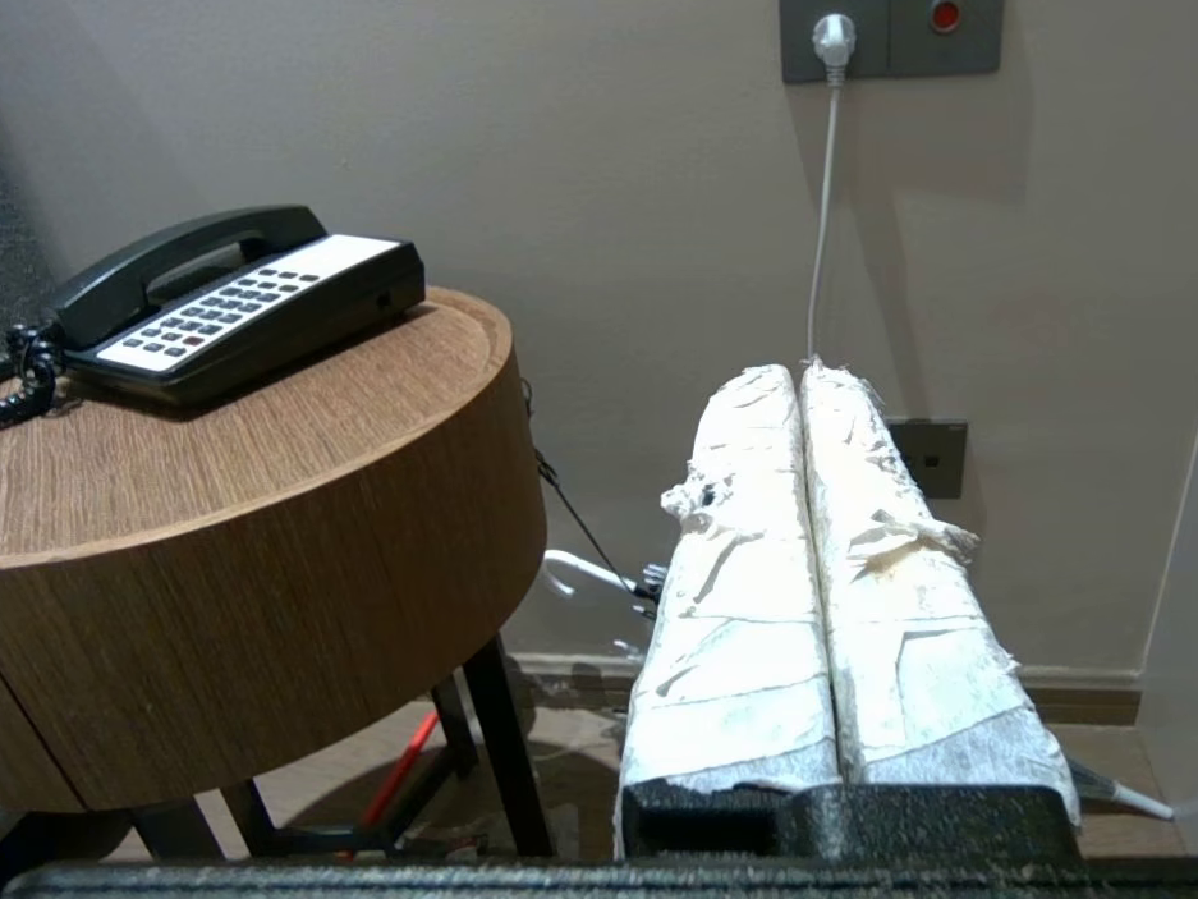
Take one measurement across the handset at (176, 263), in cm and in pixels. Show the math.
Actual span: about 18.5 cm
Edges: (56, 320), (299, 206)
Span in the image = sqrt((299 - 56)^2 + (320 - 206)^2) = 268 px
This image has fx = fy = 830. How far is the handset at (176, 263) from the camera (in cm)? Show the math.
Distance = focal length * actual span / span in the image = 830 * 18.5 / 268 = 57.3 cm
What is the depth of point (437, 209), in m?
0.74
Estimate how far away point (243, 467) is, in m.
0.43
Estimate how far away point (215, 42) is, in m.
0.69
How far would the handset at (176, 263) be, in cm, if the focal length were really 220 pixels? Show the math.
Distance = focal length * actual span / span in the image = 220 * 18.5 / 268 = 15.2 cm
